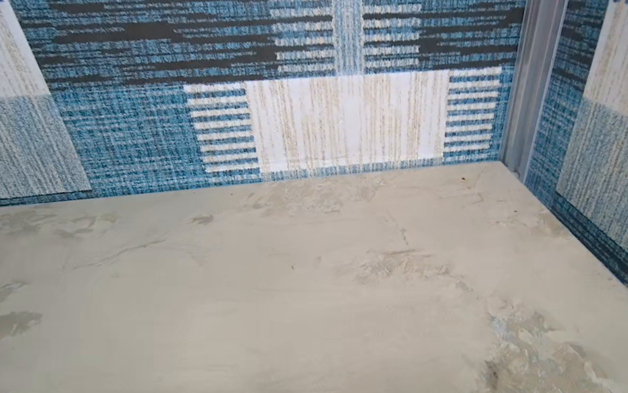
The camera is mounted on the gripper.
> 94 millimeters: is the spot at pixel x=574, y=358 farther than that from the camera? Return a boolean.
True
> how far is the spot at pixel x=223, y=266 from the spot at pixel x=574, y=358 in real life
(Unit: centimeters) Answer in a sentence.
In the real scene, the spot at pixel x=574, y=358 and the spot at pixel x=223, y=266 are separated by 28.7 centimeters, point to point.
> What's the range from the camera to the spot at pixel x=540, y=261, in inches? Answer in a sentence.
The estimated depth of the spot at pixel x=540, y=261 from the camera is 11.6 inches.
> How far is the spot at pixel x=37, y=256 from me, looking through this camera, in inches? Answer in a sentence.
Looking through the camera, the spot at pixel x=37, y=256 is about 15.1 inches away.
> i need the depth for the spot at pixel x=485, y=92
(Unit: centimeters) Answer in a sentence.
In camera coordinates, the spot at pixel x=485, y=92 has a depth of 46.1 centimeters.
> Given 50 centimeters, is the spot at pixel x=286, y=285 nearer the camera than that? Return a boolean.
True
